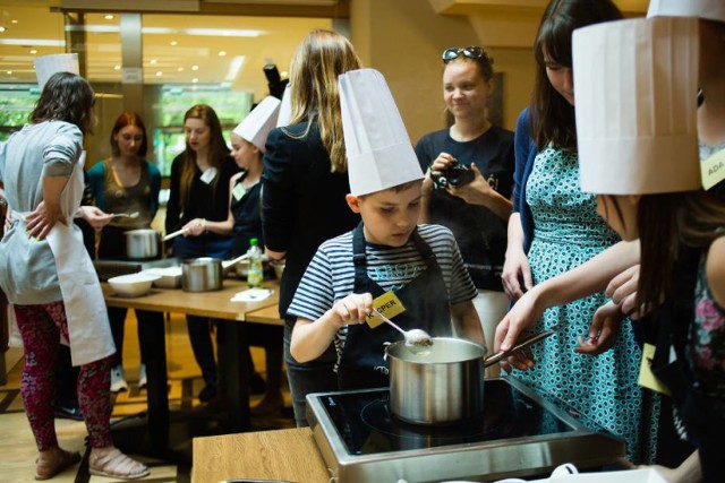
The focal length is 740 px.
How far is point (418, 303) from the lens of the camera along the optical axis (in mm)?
1354

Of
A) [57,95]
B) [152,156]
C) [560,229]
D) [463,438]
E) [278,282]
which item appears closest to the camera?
[463,438]

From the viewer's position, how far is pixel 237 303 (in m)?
2.64

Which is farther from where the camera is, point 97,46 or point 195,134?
point 97,46

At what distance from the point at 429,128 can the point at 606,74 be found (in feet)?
8.21

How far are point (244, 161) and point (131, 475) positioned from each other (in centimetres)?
131

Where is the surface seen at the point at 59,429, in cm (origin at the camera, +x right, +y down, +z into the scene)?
(-132, 82, 323)

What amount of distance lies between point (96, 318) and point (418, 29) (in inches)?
80.2

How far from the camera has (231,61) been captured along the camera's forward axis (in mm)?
4402

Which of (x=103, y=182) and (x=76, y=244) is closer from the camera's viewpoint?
(x=76, y=244)

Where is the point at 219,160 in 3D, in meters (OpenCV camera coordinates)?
(-0.68, -0.39, 3.50)

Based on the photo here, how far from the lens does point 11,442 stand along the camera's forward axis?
10.00 feet

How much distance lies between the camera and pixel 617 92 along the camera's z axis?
75 cm

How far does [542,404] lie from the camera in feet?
3.47

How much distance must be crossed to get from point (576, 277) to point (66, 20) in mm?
3650

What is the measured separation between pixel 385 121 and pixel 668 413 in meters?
0.70

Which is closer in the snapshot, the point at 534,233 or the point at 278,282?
the point at 534,233

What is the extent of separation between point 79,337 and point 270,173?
3.91ft

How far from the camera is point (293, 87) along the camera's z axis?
6.04 ft

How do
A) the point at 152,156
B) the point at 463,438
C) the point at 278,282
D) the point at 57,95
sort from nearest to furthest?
1. the point at 463,438
2. the point at 57,95
3. the point at 278,282
4. the point at 152,156

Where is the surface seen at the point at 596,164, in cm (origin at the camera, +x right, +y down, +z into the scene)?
(25, -8, 78)

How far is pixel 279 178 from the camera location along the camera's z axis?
1.80 meters

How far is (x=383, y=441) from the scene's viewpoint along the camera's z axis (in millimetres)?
949
